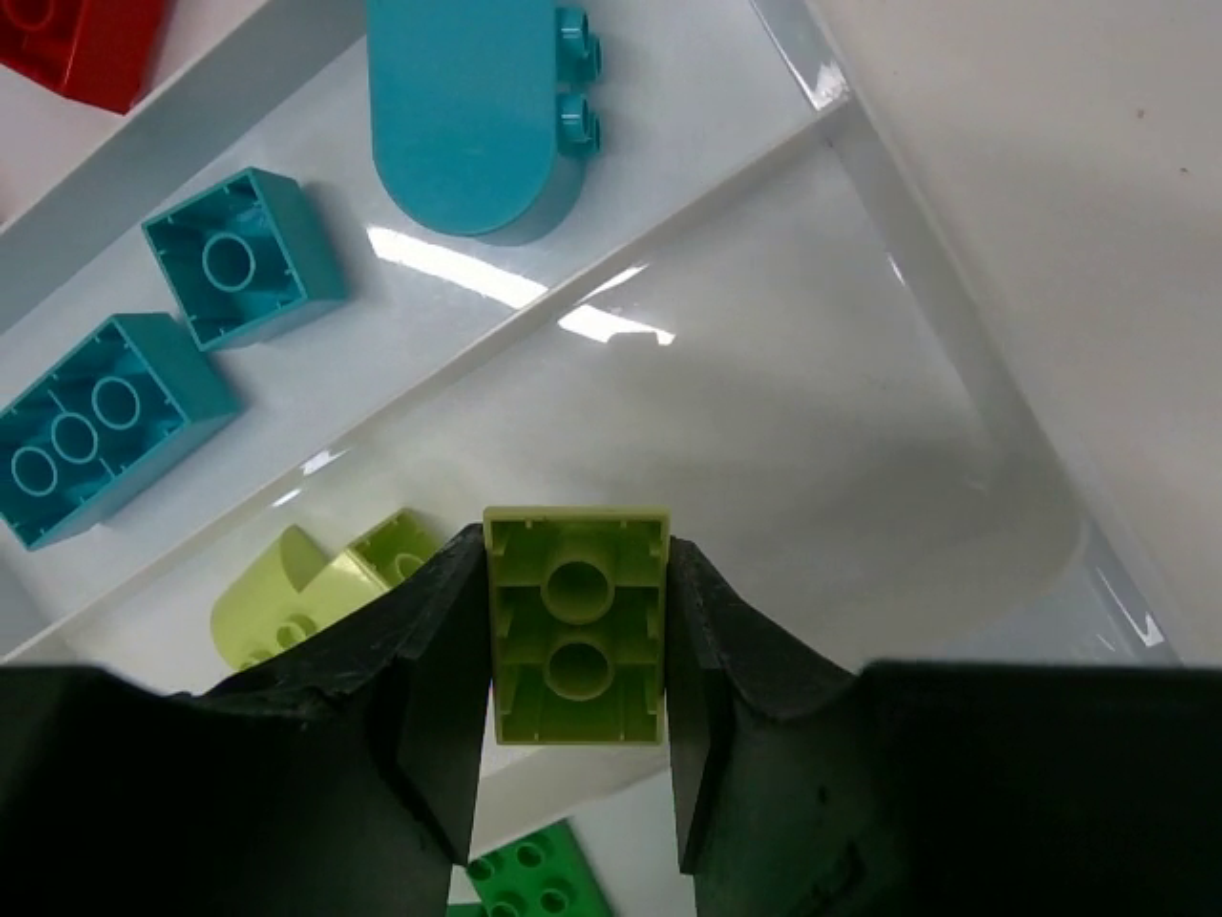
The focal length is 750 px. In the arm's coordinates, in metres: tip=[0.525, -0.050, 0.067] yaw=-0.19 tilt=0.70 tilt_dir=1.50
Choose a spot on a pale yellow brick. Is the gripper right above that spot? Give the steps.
Pale yellow brick: pixel (577, 619)
Spot straight below the gripper: (580, 549)
Error right in the picture ≈ 0.003 m
Error up in the picture ≈ -0.006 m
Picture right, in the arm's axes = (cos(yaw), sin(yaw)) = (cos(-0.19), sin(-0.19)) = (0.982, -0.189)
Picture up, in the arm's axes = (-sin(yaw), cos(yaw)) = (0.189, 0.982)
Move = error right × picture right + error up × picture up = 0.003 × (0.982, -0.189) + (-0.006) × (0.189, 0.982) = (0.002, -0.006) m
Goal = tip + move = (0.525, -0.050) + (0.002, -0.006) = (0.527, -0.056) m
Distance to move = √(0.002² + (-0.006)²) = 0.006 m
Lined up (within 0.02 m)? 0.006 < 0.02, so yes
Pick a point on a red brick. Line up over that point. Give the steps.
Red brick: pixel (77, 39)
Spot straight below the gripper: (580, 549)
Error right in the picture ≈ -0.116 m
Error up in the picture ≈ 0.106 m
Picture right, in the arm's axes = (cos(yaw), sin(yaw)) = (cos(-0.19), sin(-0.19)) = (0.982, -0.189)
Picture up, in the arm's axes = (-sin(yaw), cos(yaw)) = (0.189, 0.982)
Move = error right × picture right + error up × picture up = -0.116 × (0.982, -0.189) + 0.106 × (0.189, 0.982) = (-0.094, 0.126) m
Goal = tip + move = (0.525, -0.050) + (-0.094, 0.126) = (0.431, 0.076) m
Distance to move = √((-0.094)² + 0.126²) = 0.157 m
Lined up to begin with (within 0.02 m)? 0.157 ≥ 0.02, so no
